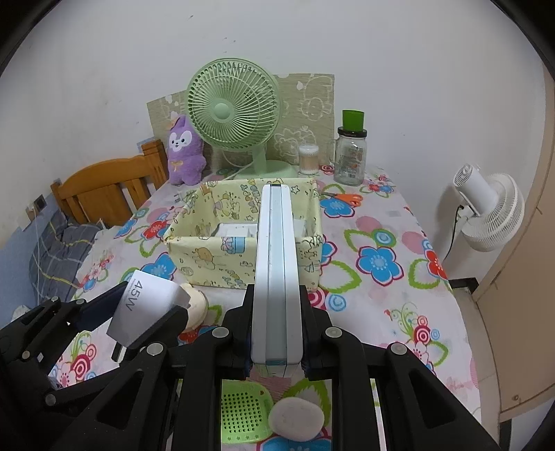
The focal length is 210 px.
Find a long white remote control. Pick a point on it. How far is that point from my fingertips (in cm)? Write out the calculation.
Where the fingertips would meet: pixel (277, 296), depth ≈ 12.9 cm
Long white remote control: pixel (276, 271), depth ≈ 9.9 cm
Ahead = object depth - fingertip depth = 9.9 - 12.9 = -3.0 cm
Right of the fingertips ≈ -0.1 cm
Down from the fingertips ≈ -2.1 cm
Straight-line distance = √(ahead² + right² + down²) = √((-3.0)² + (-0.1)² + (-2.1)²) = 3.7 cm
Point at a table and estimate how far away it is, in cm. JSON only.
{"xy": [382, 278], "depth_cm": 28.7}
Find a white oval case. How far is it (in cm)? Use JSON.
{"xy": [297, 418], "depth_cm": 15.0}
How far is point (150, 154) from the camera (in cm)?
59.8
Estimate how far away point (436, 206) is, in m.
0.648
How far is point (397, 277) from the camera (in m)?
0.285
